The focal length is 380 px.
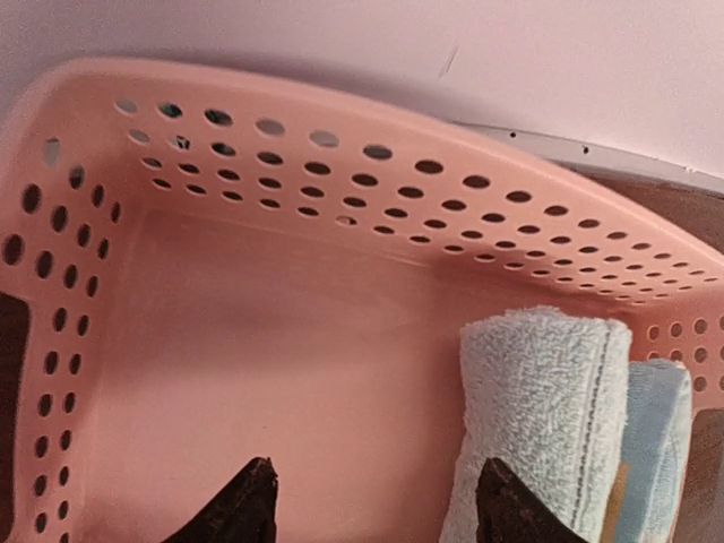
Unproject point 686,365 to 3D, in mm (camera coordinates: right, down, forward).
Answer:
(156, 41, 142)

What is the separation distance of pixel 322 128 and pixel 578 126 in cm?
20.9

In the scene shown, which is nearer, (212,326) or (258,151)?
(258,151)

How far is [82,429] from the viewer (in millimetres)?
116

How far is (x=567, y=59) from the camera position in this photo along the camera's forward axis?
0.515ft

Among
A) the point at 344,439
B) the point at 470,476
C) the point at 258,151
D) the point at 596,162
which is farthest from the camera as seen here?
the point at 596,162

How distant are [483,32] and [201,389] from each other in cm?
19.3

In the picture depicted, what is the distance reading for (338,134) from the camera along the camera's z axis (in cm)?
9.0

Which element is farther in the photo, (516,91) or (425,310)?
(516,91)

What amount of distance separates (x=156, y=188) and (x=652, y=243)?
0.18 meters

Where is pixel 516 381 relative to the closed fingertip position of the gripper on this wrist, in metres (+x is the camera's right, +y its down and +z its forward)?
(0.045, -0.022, 0.019)

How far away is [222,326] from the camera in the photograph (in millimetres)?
140

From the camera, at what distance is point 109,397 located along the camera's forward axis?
12.3 cm

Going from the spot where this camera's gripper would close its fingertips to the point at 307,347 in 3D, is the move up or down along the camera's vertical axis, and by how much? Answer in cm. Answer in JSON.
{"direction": "up", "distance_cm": 2.8}

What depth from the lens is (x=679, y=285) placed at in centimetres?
13.6

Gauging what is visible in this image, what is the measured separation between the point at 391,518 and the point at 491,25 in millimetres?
219

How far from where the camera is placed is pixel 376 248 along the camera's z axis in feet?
0.51

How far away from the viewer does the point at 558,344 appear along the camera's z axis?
107mm

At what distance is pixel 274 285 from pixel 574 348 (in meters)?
0.11

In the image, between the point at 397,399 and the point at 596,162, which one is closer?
the point at 397,399

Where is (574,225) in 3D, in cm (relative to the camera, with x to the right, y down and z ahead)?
(6.7, -1.9, 11.3)

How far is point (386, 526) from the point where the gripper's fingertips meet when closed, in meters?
0.07

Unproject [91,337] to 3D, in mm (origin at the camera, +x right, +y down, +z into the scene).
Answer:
(-110, 21, 120)

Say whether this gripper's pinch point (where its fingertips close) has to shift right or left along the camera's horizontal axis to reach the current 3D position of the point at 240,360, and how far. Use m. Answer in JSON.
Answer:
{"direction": "left", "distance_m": 0.052}

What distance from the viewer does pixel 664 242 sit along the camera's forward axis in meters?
0.11

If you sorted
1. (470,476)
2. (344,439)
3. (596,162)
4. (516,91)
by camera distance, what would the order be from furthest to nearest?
(596,162) > (516,91) > (344,439) > (470,476)

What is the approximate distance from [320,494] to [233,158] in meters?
0.13
